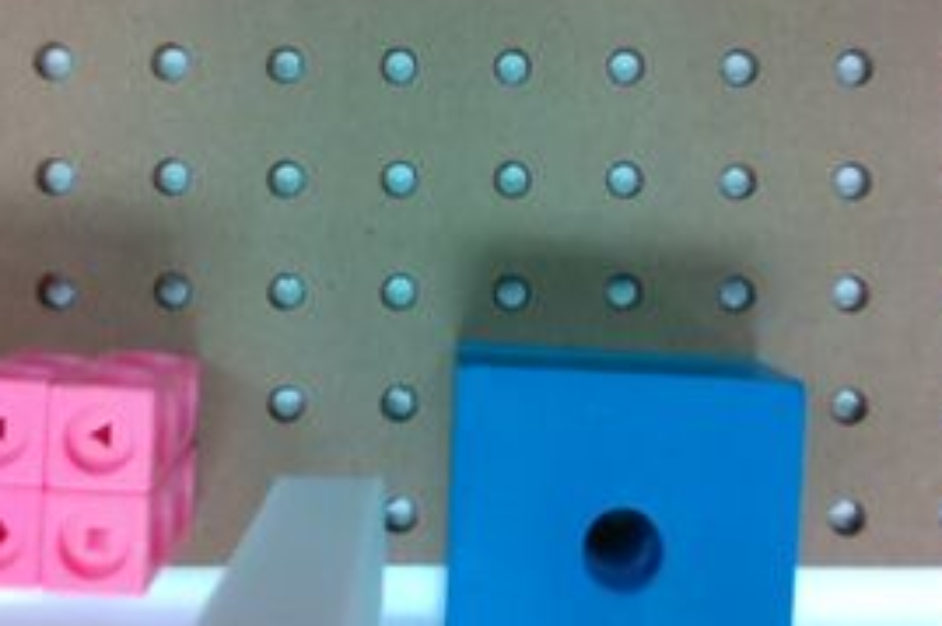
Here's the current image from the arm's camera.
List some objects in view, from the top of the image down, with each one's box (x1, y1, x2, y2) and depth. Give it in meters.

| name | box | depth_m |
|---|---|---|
| pink plastic cube | [102, 350, 200, 455] | 0.222 |
| pink plastic cube | [46, 364, 179, 493] | 0.198 |
| pink plastic cube | [42, 448, 193, 595] | 0.201 |
| pink plastic cube | [168, 448, 196, 556] | 0.227 |

